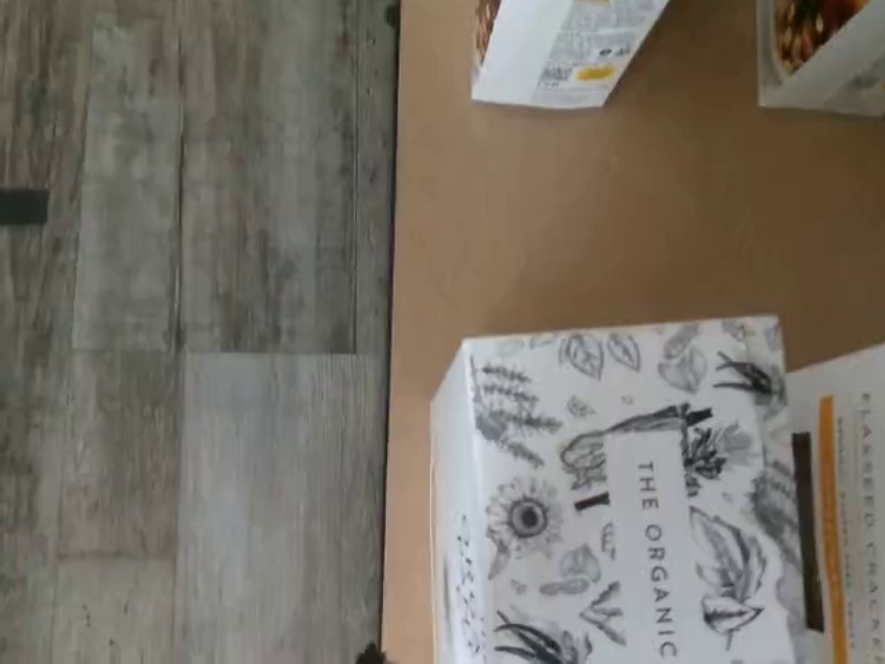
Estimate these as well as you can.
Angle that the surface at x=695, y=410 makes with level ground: 5°
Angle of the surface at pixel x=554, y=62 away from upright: 1°
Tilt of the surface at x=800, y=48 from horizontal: 89°
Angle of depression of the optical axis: 80°
